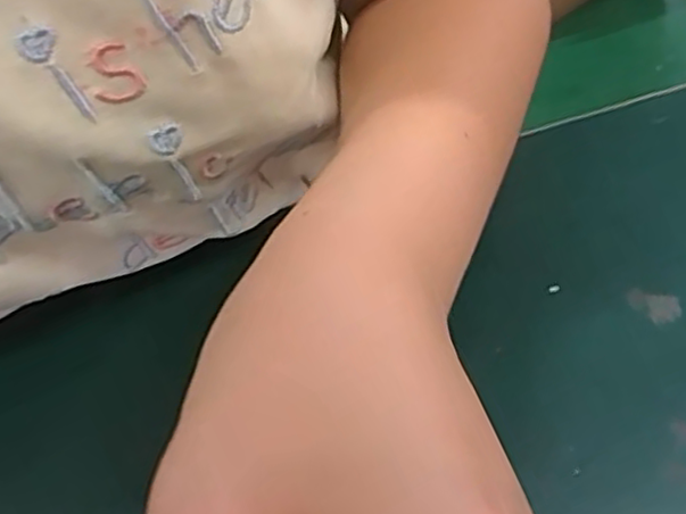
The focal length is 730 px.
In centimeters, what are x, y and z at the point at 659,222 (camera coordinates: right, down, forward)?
(13.9, -1.5, 30.3)

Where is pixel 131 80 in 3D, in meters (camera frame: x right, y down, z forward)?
(-0.055, -0.048, 0.209)

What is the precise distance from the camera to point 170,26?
0.648 ft

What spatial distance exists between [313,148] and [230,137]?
0.241 ft

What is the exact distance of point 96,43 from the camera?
0.201 meters

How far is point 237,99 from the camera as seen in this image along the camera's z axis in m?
0.218

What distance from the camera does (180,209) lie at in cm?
25.3

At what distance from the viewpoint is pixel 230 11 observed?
0.203 metres

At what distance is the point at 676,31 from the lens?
133.7 cm

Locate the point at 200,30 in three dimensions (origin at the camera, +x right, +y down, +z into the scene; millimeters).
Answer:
(-36, -60, 200)

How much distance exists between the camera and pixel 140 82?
0.210 metres

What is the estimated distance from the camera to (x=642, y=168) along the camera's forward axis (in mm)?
320

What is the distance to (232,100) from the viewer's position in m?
0.218
